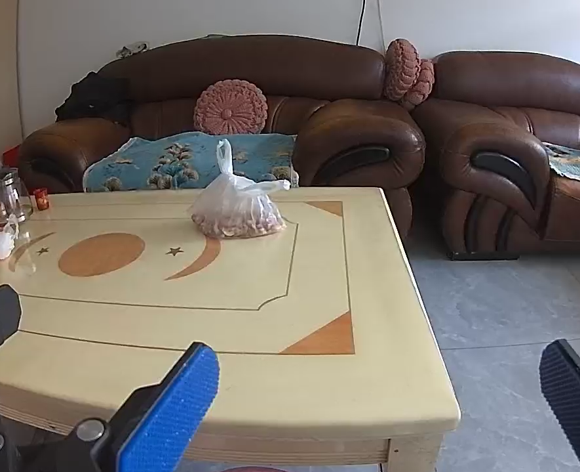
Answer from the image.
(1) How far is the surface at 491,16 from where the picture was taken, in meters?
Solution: 1.90 m
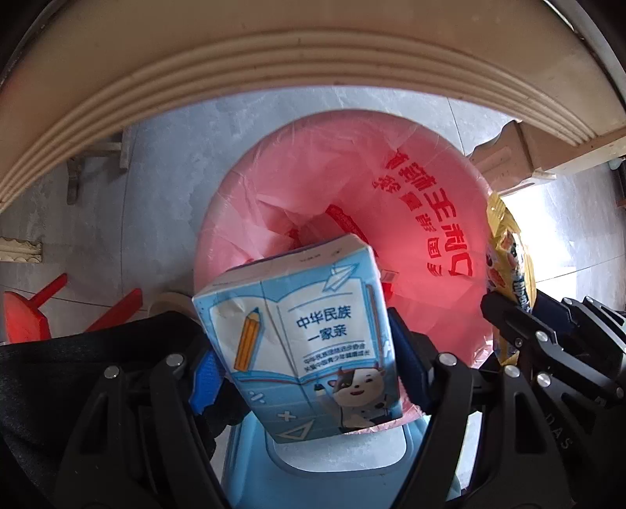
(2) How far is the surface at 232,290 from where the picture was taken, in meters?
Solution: 0.07 m
